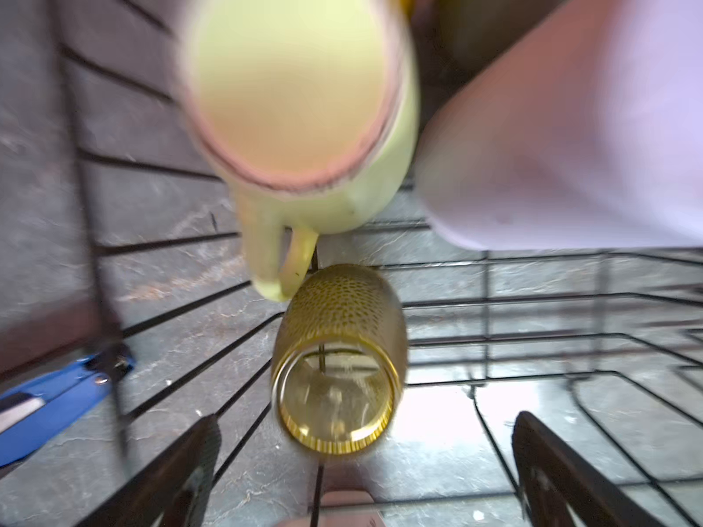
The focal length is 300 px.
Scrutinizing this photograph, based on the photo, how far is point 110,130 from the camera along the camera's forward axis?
0.202 m

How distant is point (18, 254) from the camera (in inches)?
8.43

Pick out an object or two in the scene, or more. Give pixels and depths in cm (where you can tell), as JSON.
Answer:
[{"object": "pale green mug", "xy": [312, 114], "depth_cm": 7.5}, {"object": "olive-brown glass", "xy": [338, 360]}]

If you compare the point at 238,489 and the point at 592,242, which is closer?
the point at 592,242

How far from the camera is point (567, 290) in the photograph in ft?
0.680

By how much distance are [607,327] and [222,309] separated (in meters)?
0.282

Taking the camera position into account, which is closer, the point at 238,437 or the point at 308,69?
the point at 308,69

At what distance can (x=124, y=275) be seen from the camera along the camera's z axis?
0.214 m

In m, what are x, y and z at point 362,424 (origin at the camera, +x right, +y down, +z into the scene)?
(0.005, 0.059, 0.117)

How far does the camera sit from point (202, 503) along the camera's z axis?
8.7 centimetres

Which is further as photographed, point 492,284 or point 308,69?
point 492,284

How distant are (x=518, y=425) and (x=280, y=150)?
0.340ft

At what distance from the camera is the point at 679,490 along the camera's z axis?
0.751ft

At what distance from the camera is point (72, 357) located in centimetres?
18.8

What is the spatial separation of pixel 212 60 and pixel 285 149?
2.6cm

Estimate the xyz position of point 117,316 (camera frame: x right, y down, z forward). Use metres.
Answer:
(-0.165, 0.035, 0.218)

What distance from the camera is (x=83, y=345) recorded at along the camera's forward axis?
0.189 metres

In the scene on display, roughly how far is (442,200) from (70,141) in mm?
240
